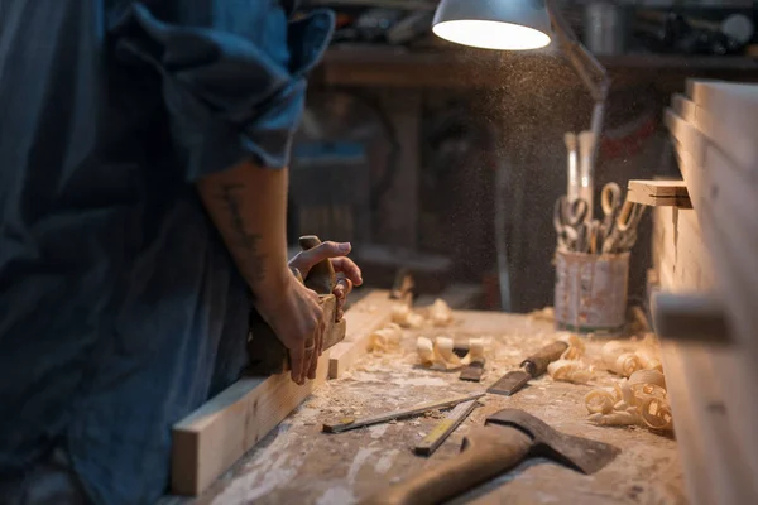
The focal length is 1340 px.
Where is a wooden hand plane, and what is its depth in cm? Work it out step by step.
Position in the image: (267, 337)
Edge pixels: (254, 374), (334, 269)
Span in pixels = √((334 − 254)² + (374 − 269)²) = 132 px
Real span ≈ 14.4 cm
Distance from the camera = focal length × real span / span in pixels = 1340 × 14.4 / 132 = 146.2 cm
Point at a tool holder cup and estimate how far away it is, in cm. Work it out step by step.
Position in the image: (591, 292)
Edge pixels: (590, 254), (591, 332)
Span in pixels = √((591 − 590)² + (332 − 254)²) = 78 px
Real span ≈ 11.4 cm
Distance from the camera = focal length × real span / span in pixels = 1340 × 11.4 / 78 = 195.8 cm
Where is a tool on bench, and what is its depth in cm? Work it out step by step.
Position in the image: (397, 413)
Edge pixels: (322, 429), (483, 394)
Span in pixels = √((483 − 322)² + (429 − 394)²) = 165 px
Real span ≈ 17.9 cm
Distance from the camera = focal length × real span / span in pixels = 1340 × 17.9 / 165 = 145.4 cm
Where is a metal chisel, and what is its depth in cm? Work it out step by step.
Position in the image: (528, 369)
Edge pixels: (494, 393), (567, 344)
Span in pixels = √((567 − 494)² + (393 − 344)²) = 88 px
Real span ≈ 11.2 cm
Distance from the camera = focal length × real span / span in pixels = 1340 × 11.2 / 88 = 170.5 cm
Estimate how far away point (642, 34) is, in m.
2.508
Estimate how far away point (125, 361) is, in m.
1.269
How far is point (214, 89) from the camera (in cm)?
119.2
